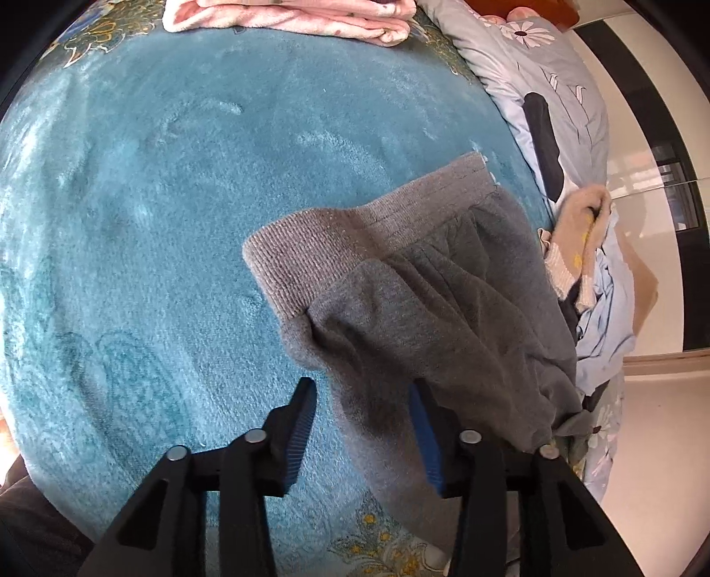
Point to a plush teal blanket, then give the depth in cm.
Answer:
(177, 199), 11.0 cm

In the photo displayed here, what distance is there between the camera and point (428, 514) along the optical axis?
13.9 cm

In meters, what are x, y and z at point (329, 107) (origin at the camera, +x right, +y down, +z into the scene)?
(-0.023, -0.161, 0.170)

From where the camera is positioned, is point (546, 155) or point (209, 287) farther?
point (546, 155)

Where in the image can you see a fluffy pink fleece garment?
[289,17]

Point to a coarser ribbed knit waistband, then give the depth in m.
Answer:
(337, 248), 0.131 m

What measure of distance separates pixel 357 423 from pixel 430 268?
0.107 metres

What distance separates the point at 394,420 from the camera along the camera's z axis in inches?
5.32

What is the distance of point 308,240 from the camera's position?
126 millimetres

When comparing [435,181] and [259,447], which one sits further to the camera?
[435,181]

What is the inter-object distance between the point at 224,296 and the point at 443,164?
0.240 metres

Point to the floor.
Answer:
(639,150)

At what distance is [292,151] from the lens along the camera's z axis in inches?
5.90

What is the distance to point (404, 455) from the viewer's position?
135mm

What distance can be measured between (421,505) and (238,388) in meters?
0.131

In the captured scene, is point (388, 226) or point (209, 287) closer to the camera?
point (209, 287)

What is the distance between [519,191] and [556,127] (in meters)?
0.391

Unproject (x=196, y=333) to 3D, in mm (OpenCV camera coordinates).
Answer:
(-77, 10, 113)

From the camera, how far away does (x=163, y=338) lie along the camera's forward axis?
10.3 centimetres

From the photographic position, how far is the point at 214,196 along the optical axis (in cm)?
12.2

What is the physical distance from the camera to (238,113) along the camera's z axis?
129 mm
